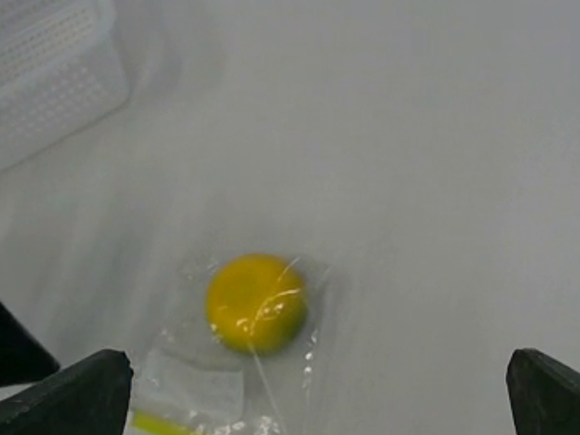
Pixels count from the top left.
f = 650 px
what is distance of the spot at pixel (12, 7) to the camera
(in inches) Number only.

30.3

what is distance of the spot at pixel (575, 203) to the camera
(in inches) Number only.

18.6

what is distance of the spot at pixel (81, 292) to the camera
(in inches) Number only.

22.3

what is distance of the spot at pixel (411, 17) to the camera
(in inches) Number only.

24.6

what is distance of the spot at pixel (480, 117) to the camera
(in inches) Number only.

21.3

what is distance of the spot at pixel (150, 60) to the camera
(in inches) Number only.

27.6

